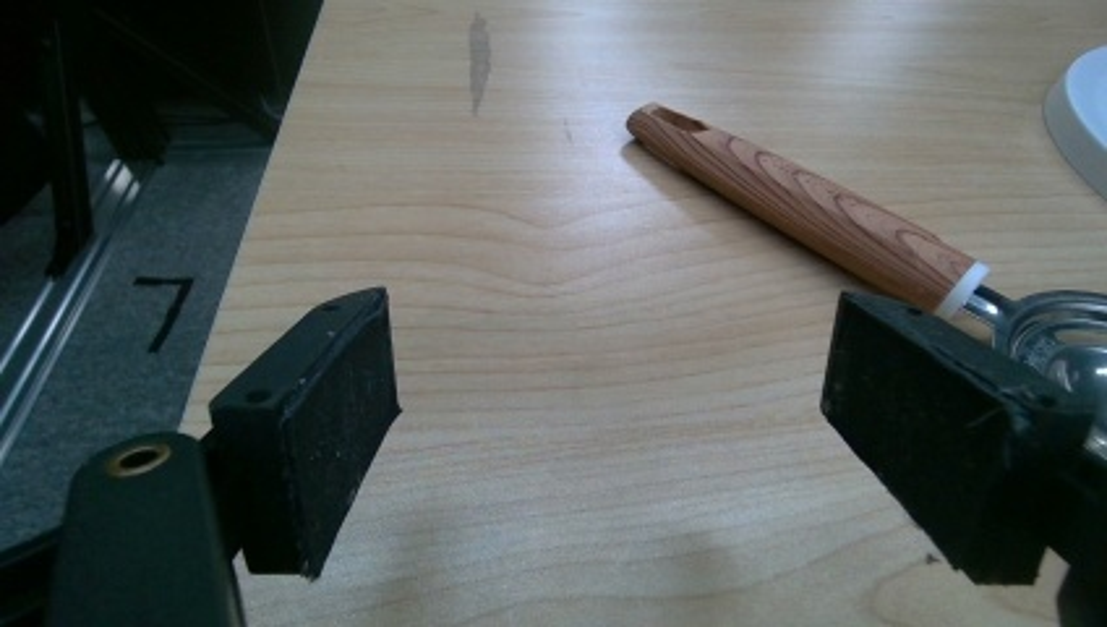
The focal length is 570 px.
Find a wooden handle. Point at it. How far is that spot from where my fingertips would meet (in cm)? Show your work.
Where the fingertips would meet: at (604, 323), depth: about 11.2 cm
Wooden handle: at (888, 252), depth: about 15.9 cm
Ahead = object depth - fingertip depth = 15.9 - 11.2 = 4.7 cm
Right of the fingertips: about 8.5 cm
Down from the fingertips: about -1.9 cm
Straight-line distance = sqrt(ahead^2 + right^2 + down^2) = sqrt(4.7^2 + 8.5^2 + (-1.9)^2) = 9.9 cm
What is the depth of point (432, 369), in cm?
14.5
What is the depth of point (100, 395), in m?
0.905
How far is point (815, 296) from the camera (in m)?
0.169
